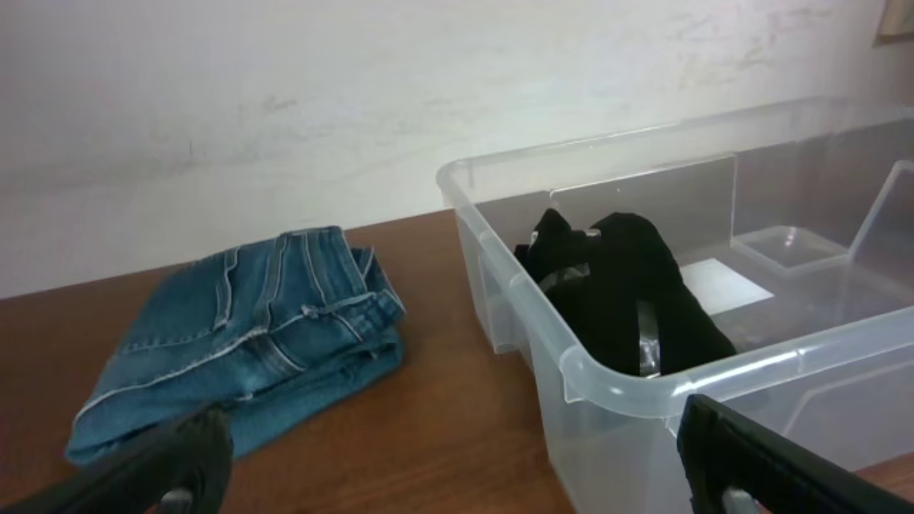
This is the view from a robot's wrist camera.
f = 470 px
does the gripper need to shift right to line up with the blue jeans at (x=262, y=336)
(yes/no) No
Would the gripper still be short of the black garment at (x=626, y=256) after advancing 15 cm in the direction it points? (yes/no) Yes
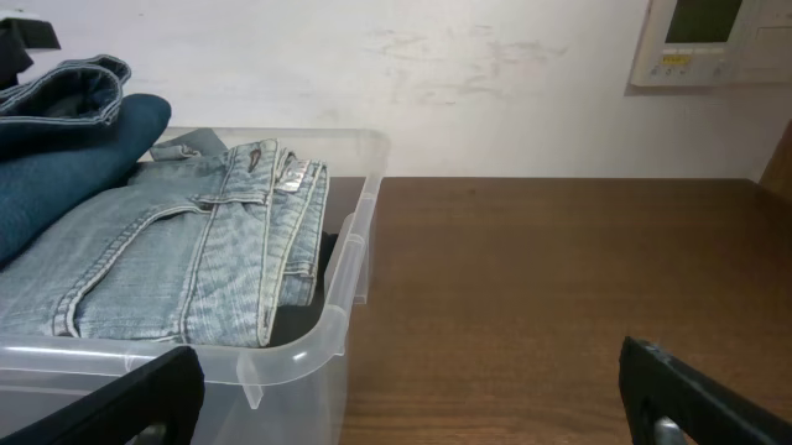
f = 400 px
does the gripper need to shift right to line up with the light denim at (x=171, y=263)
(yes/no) No
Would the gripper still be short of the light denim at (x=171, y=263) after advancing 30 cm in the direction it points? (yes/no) No
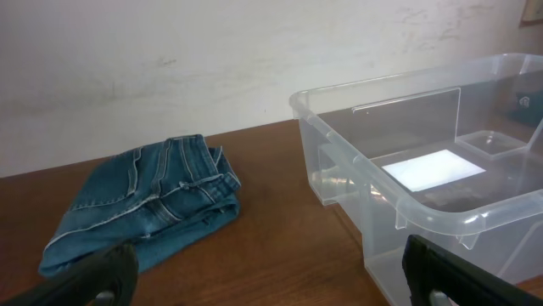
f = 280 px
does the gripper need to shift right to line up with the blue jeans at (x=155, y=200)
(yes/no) No
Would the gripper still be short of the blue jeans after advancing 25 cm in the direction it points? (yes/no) No
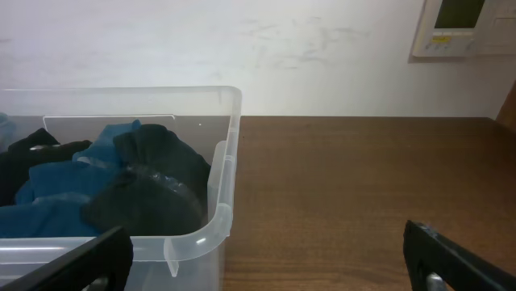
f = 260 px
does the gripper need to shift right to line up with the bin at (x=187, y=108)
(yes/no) No
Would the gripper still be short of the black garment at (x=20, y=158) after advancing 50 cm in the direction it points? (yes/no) No
